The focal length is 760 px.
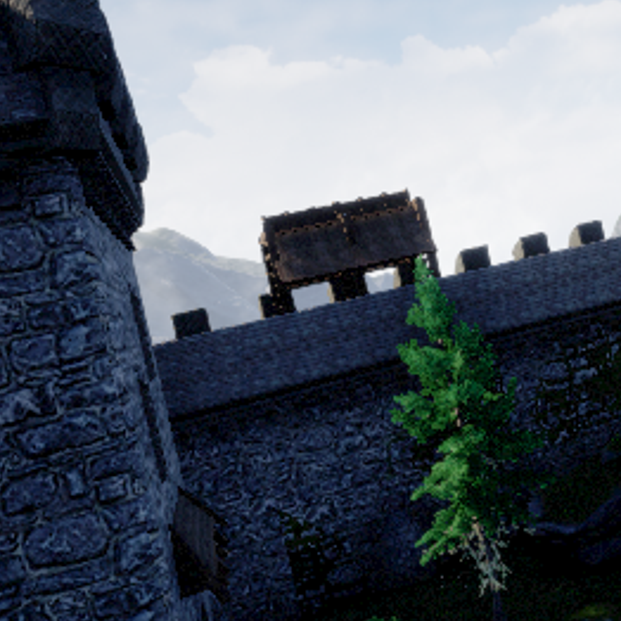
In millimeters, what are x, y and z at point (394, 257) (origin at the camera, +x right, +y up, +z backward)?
(3336, 2060, -28575)

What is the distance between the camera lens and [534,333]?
2922cm

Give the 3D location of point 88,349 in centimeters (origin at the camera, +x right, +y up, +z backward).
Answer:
(-363, -62, -1389)

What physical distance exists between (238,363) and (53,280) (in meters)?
14.2

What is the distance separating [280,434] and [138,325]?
10078 mm

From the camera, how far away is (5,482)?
13.7 meters

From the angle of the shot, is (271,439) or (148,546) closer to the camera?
(148,546)

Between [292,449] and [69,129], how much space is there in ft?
56.5

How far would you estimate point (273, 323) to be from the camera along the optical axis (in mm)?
27921

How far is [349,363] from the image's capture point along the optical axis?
28.2 meters

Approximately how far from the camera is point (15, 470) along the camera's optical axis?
13.7m

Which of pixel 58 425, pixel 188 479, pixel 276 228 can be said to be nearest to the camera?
pixel 58 425

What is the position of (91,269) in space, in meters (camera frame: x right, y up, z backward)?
(-3.68, 0.77, -14.12)

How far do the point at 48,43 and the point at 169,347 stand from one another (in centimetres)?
1536

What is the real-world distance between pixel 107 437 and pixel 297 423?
49.1ft

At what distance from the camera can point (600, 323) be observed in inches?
1182

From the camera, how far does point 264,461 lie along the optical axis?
28.2m

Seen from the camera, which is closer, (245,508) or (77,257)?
(77,257)

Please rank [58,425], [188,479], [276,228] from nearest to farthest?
[58,425]
[188,479]
[276,228]

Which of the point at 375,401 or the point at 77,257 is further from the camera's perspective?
the point at 375,401

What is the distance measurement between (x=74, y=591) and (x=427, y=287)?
38.9 ft

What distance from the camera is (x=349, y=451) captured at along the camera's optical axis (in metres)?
28.6

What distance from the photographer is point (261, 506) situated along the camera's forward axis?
28.2 meters
